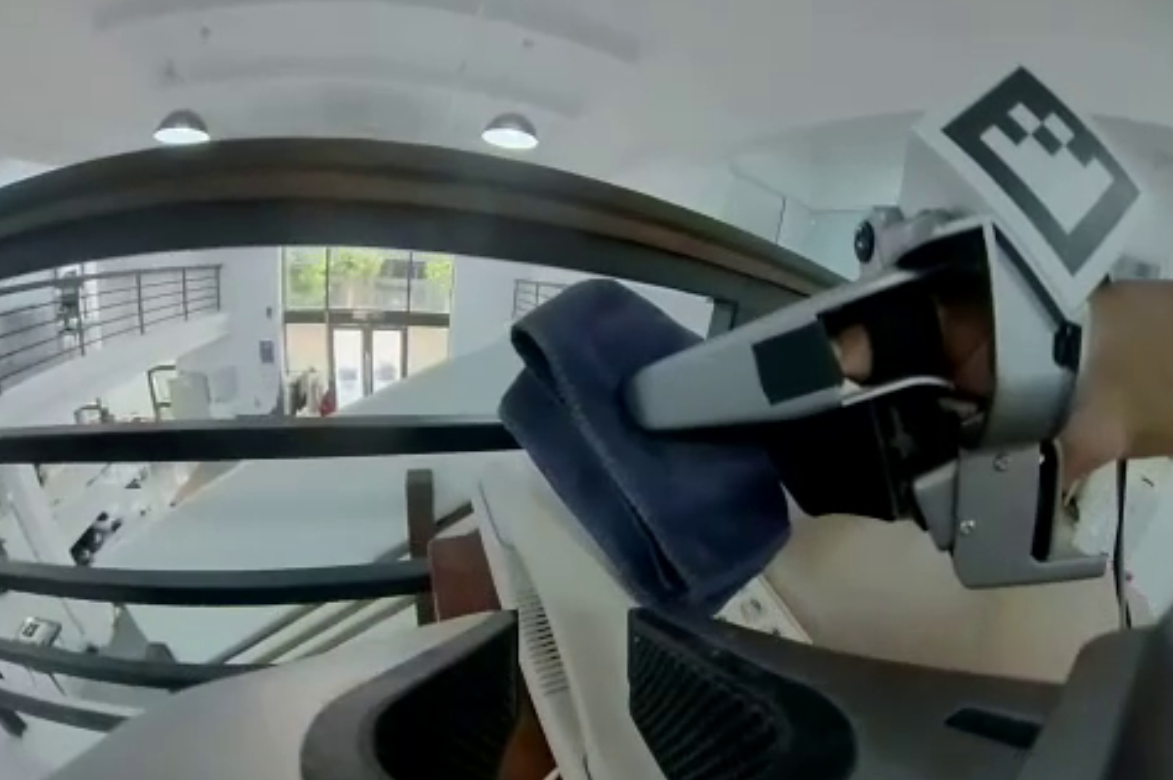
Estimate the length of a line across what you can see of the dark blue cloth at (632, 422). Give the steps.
Physical span ≈ 13.3 cm
Opposite edges: (543, 305), (749, 576)
Span in the image = √((749 - 543)² + (576 - 305)²) = 340 px
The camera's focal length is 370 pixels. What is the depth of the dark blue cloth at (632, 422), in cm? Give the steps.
Depth = focal length × physical span / span in the image = 370 × 13.3 / 340 = 14.5 cm
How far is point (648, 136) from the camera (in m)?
3.906
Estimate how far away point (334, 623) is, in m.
2.311
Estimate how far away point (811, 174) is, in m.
3.433
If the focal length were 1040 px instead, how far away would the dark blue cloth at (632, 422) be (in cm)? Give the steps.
Depth = focal length × physical span / span in the image = 1040 × 13.3 / 340 = 40.7 cm
